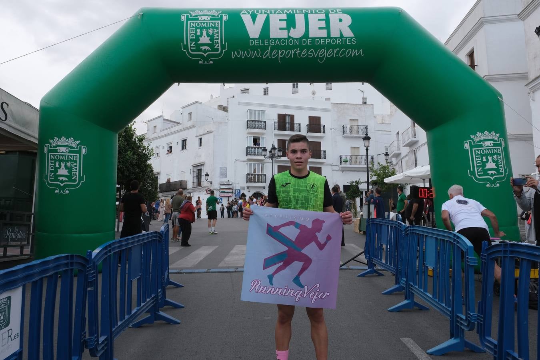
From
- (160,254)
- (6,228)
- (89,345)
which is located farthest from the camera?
(6,228)

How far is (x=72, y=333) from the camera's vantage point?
2.59m

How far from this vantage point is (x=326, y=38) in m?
7.45

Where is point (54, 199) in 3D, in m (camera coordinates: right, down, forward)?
(-3.88, 0.35, 7.11)

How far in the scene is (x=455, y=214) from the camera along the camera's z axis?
5.78m

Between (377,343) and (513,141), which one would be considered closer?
(377,343)

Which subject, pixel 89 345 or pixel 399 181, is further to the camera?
pixel 399 181

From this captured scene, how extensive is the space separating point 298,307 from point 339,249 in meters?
2.68

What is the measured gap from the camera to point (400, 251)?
19.0ft

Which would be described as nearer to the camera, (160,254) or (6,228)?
(160,254)

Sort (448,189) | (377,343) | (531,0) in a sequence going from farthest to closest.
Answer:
(531,0) > (448,189) > (377,343)

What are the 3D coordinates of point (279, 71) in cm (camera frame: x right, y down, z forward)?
(18, -216, 786)

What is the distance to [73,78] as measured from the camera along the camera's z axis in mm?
7309

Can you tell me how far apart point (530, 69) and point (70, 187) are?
1741 cm

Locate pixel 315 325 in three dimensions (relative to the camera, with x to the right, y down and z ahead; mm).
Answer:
(352, 1127, 3057)

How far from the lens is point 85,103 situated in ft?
23.8

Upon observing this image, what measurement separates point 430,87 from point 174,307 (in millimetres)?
5800

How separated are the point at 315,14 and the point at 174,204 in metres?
8.94

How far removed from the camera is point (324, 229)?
3102mm

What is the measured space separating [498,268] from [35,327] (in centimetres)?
388

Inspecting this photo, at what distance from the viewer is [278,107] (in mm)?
44406

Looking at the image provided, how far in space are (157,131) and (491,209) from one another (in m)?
50.0

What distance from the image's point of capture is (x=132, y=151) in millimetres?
19281
